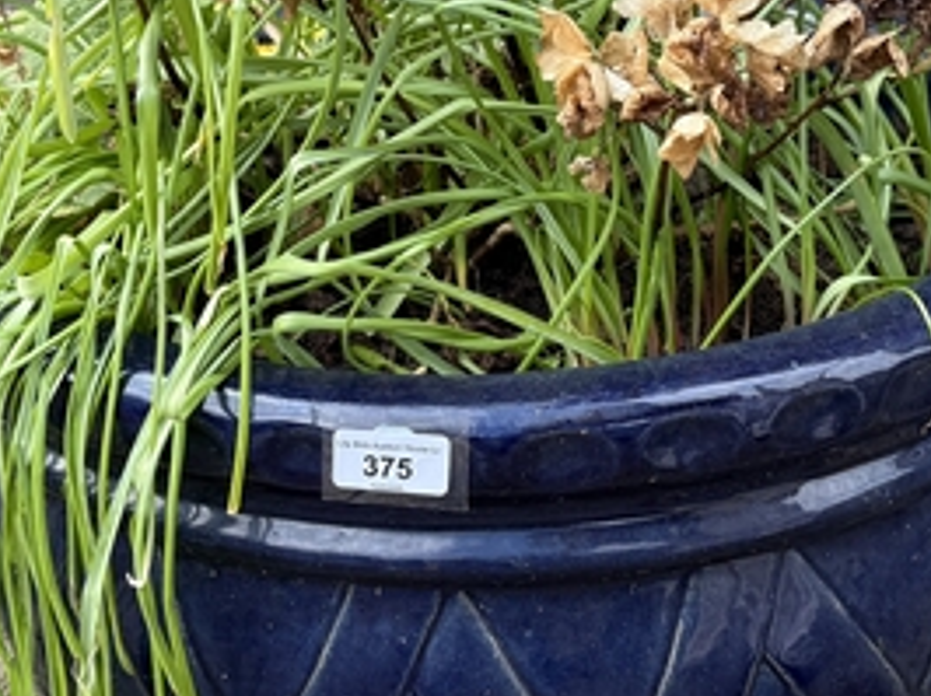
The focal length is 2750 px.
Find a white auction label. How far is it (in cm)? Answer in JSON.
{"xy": [390, 463], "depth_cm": 102.3}
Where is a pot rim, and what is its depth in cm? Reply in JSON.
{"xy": [729, 382], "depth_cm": 102.4}
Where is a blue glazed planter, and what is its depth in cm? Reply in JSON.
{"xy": [624, 627], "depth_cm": 105.9}
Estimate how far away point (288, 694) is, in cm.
107.5
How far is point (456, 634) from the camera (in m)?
1.057
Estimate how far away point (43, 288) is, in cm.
107.4
